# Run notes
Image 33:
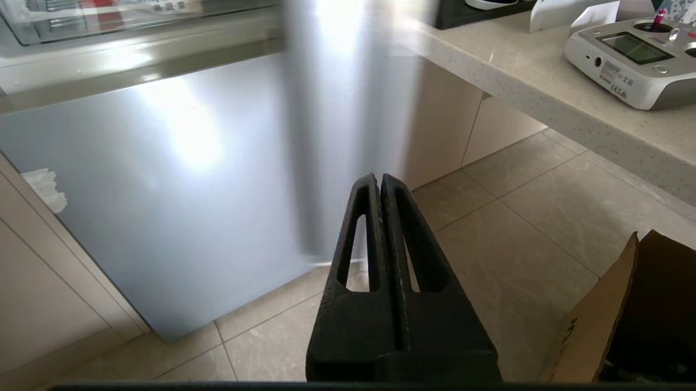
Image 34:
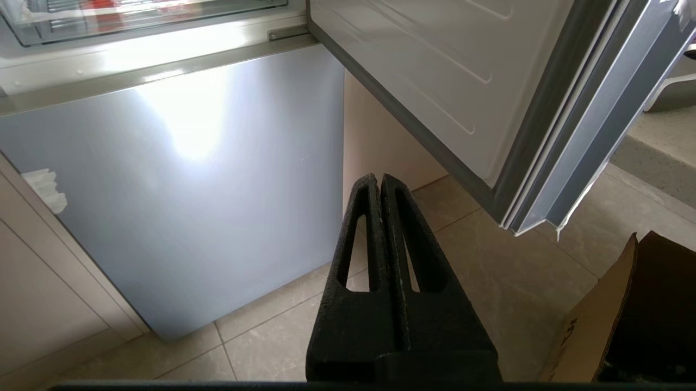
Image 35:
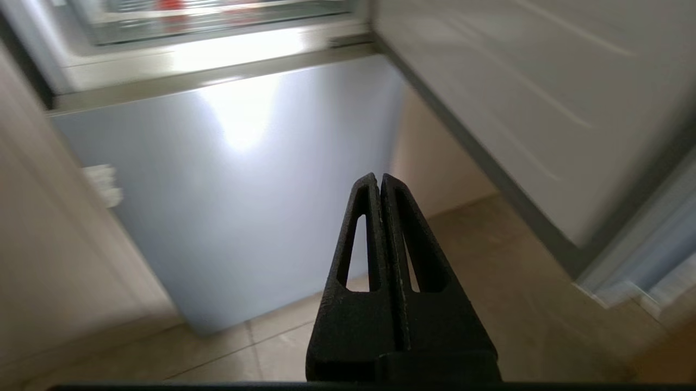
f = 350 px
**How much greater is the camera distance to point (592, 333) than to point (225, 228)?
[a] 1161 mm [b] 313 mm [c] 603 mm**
[b]

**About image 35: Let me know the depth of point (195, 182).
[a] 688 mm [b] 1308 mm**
[a]

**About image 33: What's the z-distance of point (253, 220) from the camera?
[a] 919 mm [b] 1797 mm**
[a]

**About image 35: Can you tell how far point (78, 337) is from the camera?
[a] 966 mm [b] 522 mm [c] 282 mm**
[a]

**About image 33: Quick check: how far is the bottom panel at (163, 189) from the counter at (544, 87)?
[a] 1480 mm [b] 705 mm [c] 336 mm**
[b]

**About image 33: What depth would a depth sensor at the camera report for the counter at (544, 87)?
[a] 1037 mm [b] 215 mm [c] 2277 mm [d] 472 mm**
[d]

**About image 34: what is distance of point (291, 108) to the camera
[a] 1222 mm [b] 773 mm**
[b]

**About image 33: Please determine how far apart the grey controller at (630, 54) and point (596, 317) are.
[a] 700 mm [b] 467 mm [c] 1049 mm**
[a]

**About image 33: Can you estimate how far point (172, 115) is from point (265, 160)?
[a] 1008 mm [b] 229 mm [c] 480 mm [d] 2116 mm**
[b]

